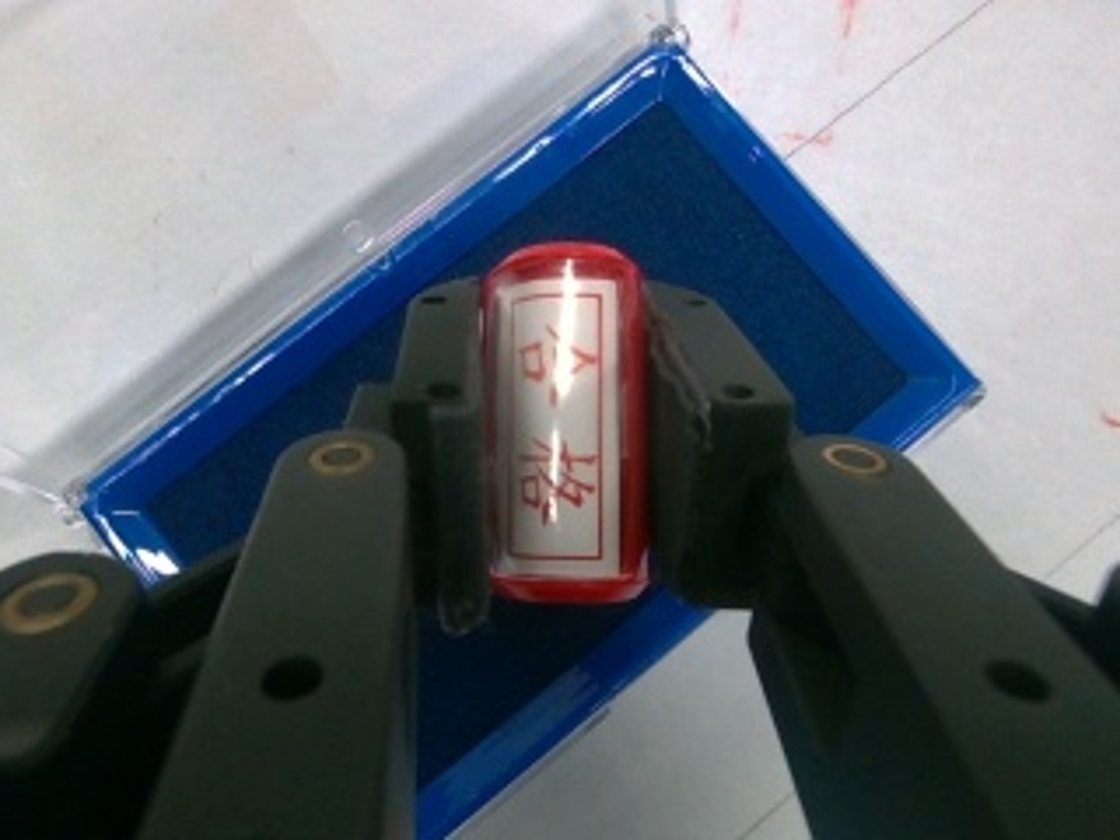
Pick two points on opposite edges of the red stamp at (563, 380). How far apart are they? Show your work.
True size ≈ 4.8 cm
Endpoints: (563, 243), (563, 600)
Apparent size = 600 - 243 = 357 px
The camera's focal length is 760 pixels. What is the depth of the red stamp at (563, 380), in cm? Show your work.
Depth = focal length * true size / apparent size = 760 * 4.8 / 357 = 10.2 cm
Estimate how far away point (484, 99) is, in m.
0.152
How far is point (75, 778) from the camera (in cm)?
5.3
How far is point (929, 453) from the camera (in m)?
0.144
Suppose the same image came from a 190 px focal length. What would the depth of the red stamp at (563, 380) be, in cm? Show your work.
Depth = focal length * true size / apparent size = 190 * 4.8 / 357 = 2.6 cm
